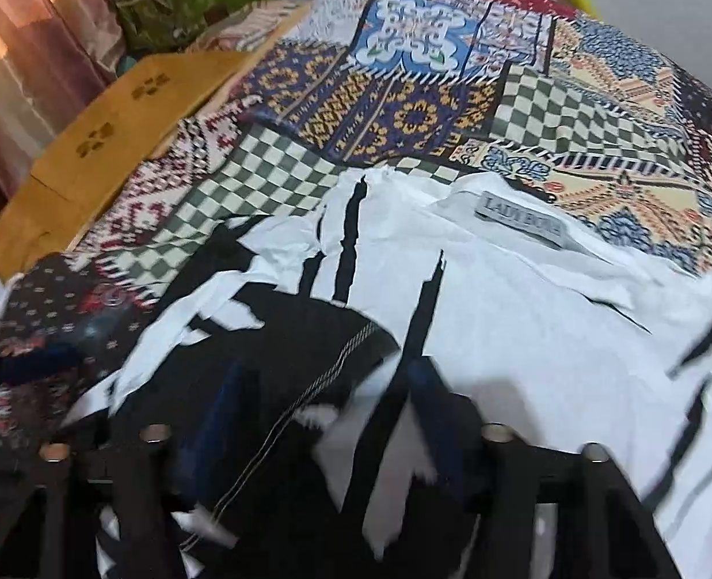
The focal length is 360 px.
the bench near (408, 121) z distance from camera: 30cm
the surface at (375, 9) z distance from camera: 33cm
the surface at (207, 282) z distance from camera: 17cm
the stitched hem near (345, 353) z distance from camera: 13cm
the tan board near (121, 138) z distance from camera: 40cm
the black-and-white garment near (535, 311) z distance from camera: 13cm
